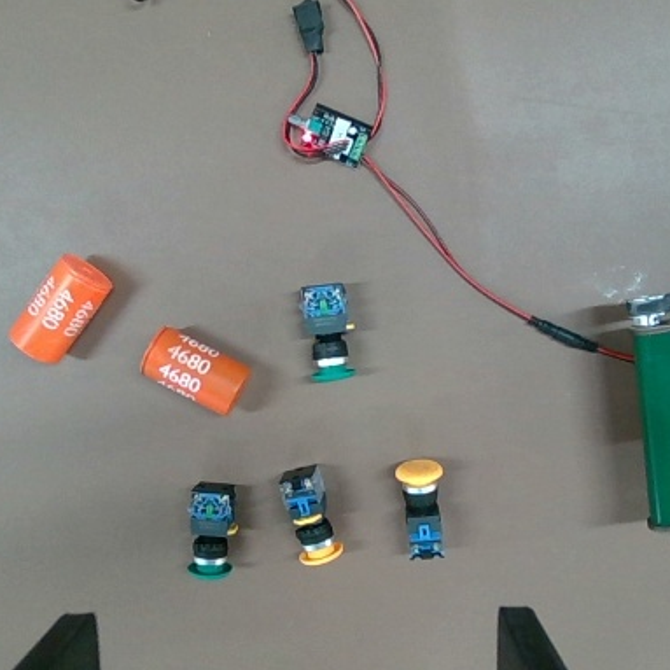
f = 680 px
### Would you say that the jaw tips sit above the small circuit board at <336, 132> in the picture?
No.

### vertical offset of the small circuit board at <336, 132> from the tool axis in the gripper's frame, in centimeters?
It's 21.7 cm up.

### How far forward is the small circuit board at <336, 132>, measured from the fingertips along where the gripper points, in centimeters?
Looks like 39.3 cm.

